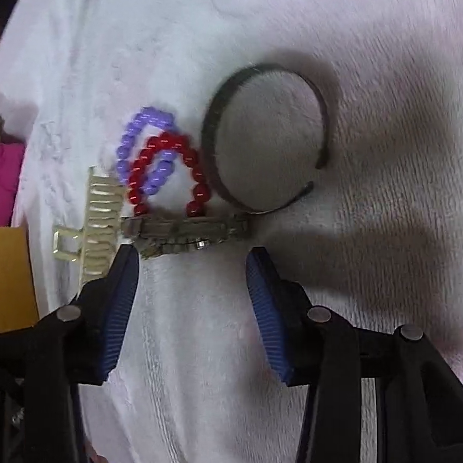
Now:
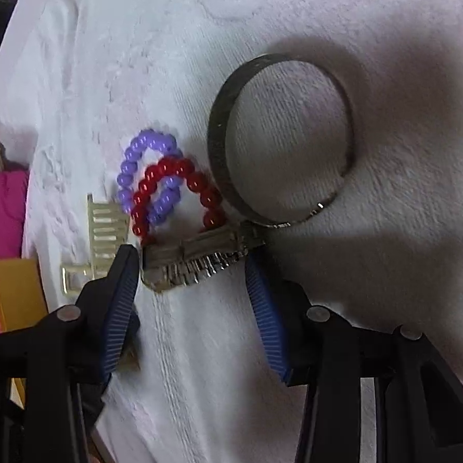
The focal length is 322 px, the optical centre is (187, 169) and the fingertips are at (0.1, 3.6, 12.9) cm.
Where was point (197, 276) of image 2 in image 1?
[185, 248]
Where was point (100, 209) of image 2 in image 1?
[98, 182]
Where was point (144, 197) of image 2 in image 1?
[141, 168]
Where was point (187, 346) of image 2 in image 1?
[168, 310]
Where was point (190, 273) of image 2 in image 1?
[178, 244]
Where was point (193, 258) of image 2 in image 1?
[185, 236]
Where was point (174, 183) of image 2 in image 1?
[170, 156]
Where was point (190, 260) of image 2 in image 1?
[181, 237]
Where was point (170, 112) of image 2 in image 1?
[172, 92]
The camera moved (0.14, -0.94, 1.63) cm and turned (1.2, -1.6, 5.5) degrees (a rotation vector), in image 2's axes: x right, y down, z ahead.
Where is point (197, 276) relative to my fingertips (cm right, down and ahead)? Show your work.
In image 1: (185, 248)
Lens distortion: too large to triangulate
Depth by eye ≈ 13.0 cm
Right of the camera ≈ 0.4 cm
Down from the camera ≈ 4.5 cm
From the fingertips = (right, down, depth) - fingertips = (0.4, 4.5, 13.0) - (0.1, 3.6, 12.9) = (0.3, 0.9, 0.1) cm
Between the fingers? yes
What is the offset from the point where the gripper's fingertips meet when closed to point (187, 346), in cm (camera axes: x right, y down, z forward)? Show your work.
In image 1: (168, 310)
Lens distortion: too large to triangulate
Depth by eye ≈ 14.9 cm
Right of the camera ≈ 0.0 cm
Down from the camera ≈ 9.2 cm
From the fingertips = (right, down, depth) - fingertips = (0.0, 9.2, 14.9) - (0.1, 3.6, 12.9) = (-0.1, 5.6, 2.0) cm
Between the fingers? no
